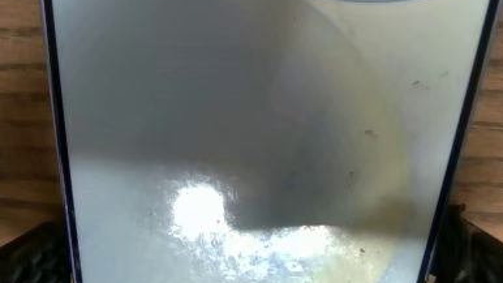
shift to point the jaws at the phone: 0.01 m right / 0.04 m up
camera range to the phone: 0.07 m
